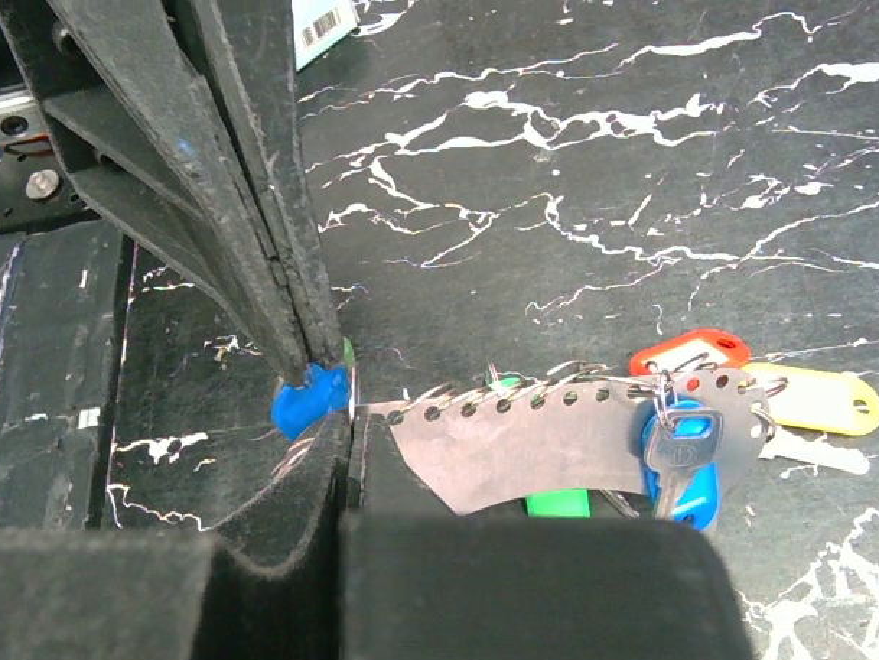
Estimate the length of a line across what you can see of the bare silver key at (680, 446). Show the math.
Physical span ≈ 3.0 cm
Edges: (656, 496), (701, 407)
Apparent span = √((701 - 656)² + (496 - 407)²) = 100 px
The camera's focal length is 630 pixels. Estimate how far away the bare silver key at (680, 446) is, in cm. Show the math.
Depth = focal length · physical span / apparent span = 630 · 3.0 / 100 = 18.9 cm
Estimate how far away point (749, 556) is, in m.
0.20
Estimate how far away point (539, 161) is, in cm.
28.6
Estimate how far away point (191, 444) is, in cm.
26.3
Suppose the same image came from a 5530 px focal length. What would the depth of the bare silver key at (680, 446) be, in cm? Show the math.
Depth = focal length · physical span / apparent span = 5530 · 3.0 / 100 = 165.9 cm
